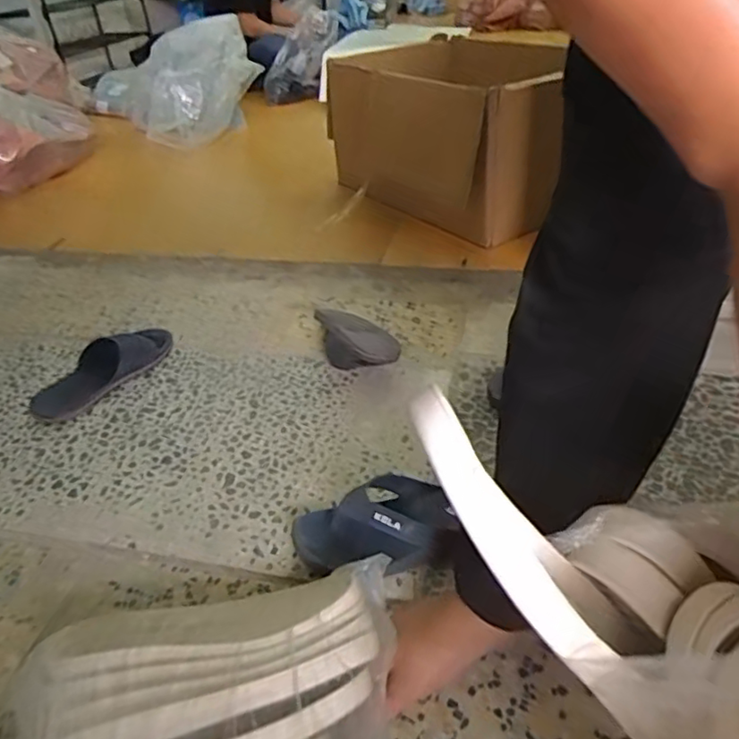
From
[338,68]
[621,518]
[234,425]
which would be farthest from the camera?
[338,68]

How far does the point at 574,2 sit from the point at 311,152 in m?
2.15

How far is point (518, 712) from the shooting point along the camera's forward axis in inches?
21.34

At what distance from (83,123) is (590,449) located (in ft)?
6.62

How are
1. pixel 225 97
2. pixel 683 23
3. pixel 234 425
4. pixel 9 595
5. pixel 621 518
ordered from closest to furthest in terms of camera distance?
1. pixel 683 23
2. pixel 621 518
3. pixel 9 595
4. pixel 234 425
5. pixel 225 97

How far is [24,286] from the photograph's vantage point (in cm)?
123.8

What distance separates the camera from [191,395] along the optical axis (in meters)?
0.94

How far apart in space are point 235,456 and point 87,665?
0.34 meters

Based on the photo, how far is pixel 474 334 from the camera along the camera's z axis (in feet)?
3.38

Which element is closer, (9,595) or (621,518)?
(621,518)

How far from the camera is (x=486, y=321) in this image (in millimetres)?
1052

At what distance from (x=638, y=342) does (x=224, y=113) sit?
191.6 centimetres

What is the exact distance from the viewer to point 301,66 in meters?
2.44

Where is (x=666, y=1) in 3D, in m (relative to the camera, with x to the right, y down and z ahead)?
(0.115, -0.143, 0.236)

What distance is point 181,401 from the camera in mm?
928

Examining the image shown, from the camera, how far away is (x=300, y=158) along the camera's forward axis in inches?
88.17

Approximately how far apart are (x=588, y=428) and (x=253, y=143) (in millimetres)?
2085

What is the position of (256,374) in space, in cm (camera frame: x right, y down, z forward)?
(-18.1, 0.8, 97.2)

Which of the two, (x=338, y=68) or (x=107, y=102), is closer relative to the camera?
(x=338, y=68)

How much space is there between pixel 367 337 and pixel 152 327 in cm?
43.3

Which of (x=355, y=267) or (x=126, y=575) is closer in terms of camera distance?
(x=126, y=575)

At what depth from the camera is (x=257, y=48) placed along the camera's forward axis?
2.35 meters

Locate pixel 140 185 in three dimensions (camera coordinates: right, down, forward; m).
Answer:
(-0.728, -0.585, 1.932)
